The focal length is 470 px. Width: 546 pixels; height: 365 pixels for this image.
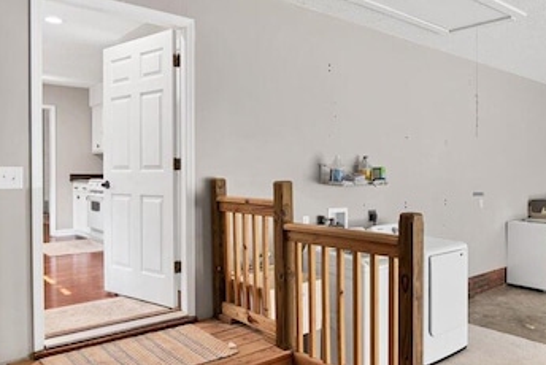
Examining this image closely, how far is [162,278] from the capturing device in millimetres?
3303

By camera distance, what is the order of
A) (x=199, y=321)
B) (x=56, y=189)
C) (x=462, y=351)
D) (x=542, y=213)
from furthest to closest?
1. (x=56, y=189)
2. (x=542, y=213)
3. (x=462, y=351)
4. (x=199, y=321)

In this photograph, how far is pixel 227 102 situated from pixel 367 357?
78.7 inches

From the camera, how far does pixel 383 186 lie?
4.38m

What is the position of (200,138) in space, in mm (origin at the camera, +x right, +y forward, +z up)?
(-466, 3138, 290)

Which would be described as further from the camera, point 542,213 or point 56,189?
point 56,189

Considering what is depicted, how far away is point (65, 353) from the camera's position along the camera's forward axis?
262 cm

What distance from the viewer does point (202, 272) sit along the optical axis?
3.18 metres

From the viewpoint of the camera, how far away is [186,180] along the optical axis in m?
3.10

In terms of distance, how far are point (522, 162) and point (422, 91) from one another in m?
2.37

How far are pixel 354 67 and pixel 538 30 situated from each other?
1.70 meters

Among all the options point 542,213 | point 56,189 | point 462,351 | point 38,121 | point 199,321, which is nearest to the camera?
point 38,121

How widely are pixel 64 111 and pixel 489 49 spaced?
20.5ft

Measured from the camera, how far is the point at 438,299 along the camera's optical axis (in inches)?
138

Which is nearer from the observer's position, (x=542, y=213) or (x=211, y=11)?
(x=211, y=11)

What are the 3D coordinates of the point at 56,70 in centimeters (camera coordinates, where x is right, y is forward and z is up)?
(-279, 629, 146)

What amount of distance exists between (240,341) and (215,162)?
1.18 m

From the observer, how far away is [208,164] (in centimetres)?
319

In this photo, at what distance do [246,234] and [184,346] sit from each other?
0.77m

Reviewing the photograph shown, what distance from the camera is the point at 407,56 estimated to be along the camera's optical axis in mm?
4555

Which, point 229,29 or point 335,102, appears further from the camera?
point 335,102

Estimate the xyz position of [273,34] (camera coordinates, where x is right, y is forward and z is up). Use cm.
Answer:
(1, 348, 110)

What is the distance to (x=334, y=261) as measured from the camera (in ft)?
11.0
